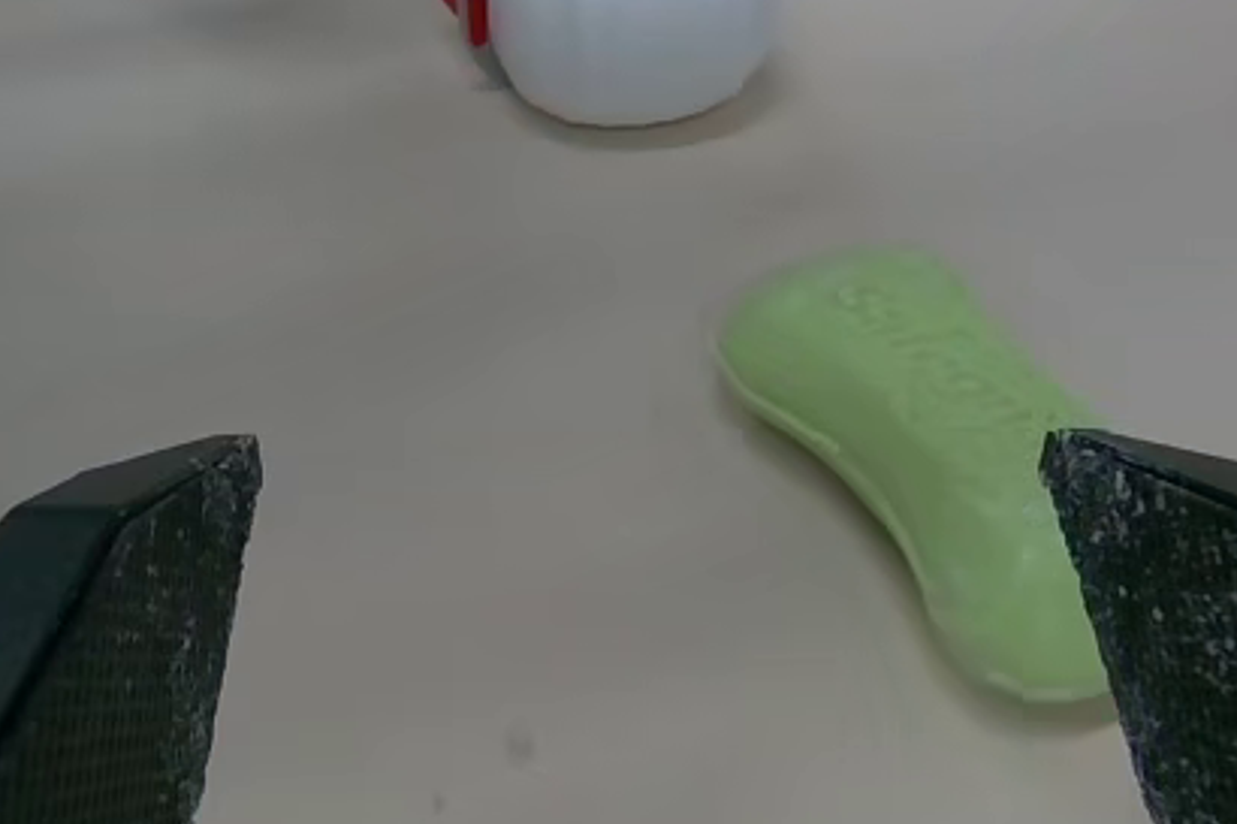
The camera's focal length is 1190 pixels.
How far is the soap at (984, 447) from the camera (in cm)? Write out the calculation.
Actual size ≈ 3.5 cm
Edges: (884, 530), (1059, 386)
Apparent size = √((1059 - 884)² + (530 - 386)²) = 227 px
Distance = focal length × actual size / apparent size = 1190 × 3.5 / 227 = 18.3 cm
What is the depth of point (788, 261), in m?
0.24
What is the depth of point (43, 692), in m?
0.06
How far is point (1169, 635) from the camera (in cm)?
8.5
